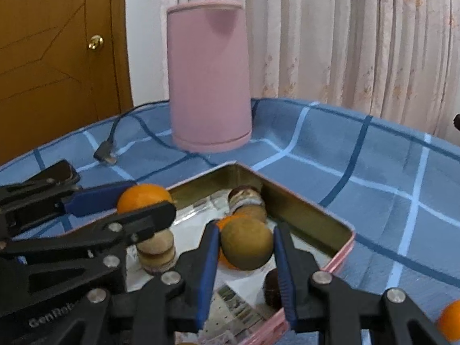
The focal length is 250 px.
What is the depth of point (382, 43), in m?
1.124
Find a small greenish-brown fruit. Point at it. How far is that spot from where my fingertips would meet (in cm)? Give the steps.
Where the fingertips would meet: pixel (246, 237), depth ≈ 12.9 cm
Small greenish-brown fruit: pixel (246, 239), depth ≈ 10.9 cm
Forward = object depth - fingertip depth = 10.9 - 12.9 = -2.0 cm
Right of the fingertips ≈ 0.0 cm
Down from the fingertips ≈ -0.5 cm
Distance = √(forward² + right² + down²) = √((-2.0)² + 0.0² + (-0.5)²) = 2.1 cm
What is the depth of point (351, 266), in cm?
19.5
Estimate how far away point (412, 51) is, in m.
1.250
